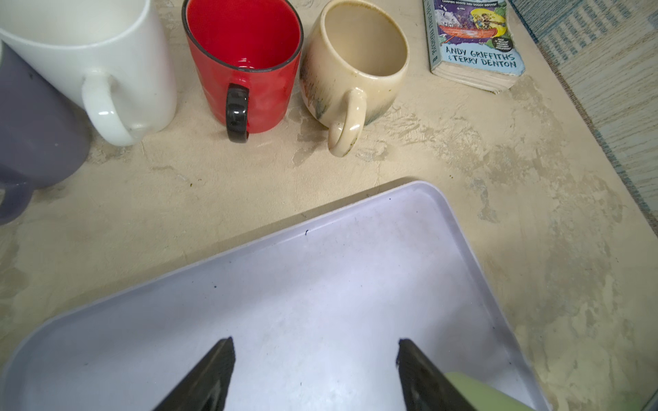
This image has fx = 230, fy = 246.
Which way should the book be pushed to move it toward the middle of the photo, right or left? left
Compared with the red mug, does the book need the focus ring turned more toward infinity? yes
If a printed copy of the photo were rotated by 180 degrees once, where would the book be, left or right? left
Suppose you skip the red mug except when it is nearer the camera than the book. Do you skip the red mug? no
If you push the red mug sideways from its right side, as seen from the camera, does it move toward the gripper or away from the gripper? away from the gripper
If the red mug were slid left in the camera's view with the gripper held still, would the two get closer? no
